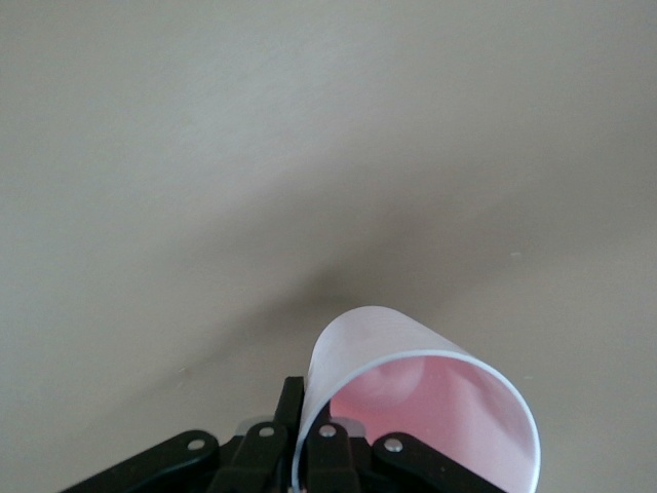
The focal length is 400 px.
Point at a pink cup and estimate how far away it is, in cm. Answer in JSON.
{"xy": [388, 374], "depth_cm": 21.2}
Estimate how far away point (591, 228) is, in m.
0.297
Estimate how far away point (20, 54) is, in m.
0.240
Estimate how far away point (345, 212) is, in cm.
27.9
